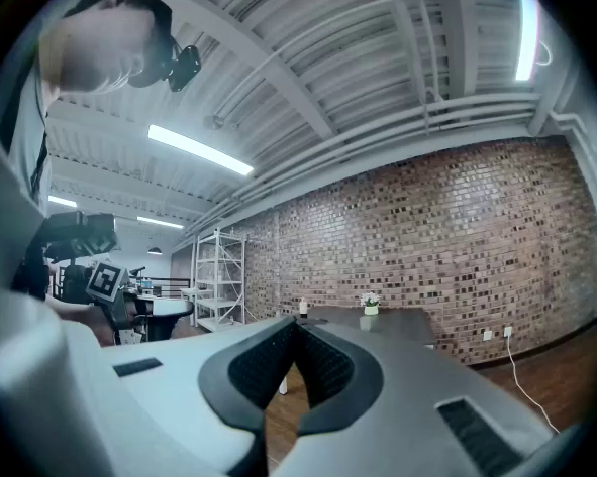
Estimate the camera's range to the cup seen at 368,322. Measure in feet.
3.5 feet, roughly.
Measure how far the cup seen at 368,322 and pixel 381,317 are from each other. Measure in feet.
Straight line: 0.6 feet.
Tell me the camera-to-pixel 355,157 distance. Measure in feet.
It's roughly 6.2 feet from the lens.
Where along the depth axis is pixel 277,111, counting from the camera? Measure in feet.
Approximately 4.9 feet.
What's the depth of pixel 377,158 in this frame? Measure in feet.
Maybe 5.6 feet.
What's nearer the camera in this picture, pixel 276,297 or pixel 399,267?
Pretty sure it's pixel 399,267.
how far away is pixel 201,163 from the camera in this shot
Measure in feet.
Around 6.5 feet.
